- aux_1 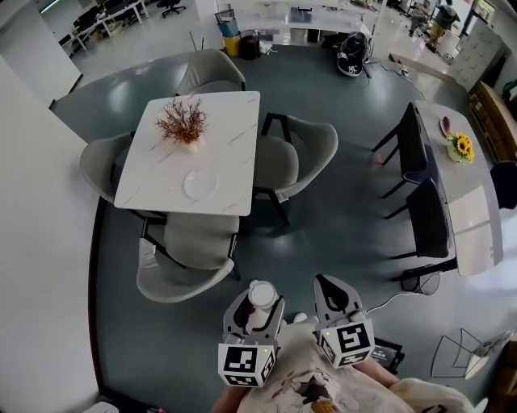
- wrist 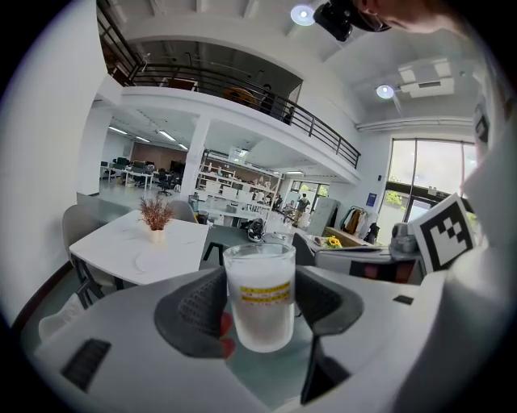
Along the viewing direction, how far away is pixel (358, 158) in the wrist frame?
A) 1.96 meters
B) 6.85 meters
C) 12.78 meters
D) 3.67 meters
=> D)
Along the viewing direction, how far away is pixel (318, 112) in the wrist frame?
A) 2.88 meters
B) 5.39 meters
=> A)
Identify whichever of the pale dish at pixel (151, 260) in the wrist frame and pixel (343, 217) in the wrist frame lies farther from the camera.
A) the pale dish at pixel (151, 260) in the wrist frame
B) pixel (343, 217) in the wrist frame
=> B)
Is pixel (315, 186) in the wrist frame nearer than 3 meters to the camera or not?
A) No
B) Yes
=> A)
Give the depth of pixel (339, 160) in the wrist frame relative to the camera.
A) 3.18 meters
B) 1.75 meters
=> A)
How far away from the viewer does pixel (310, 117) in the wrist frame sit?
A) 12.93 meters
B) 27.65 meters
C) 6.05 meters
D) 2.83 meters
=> D)
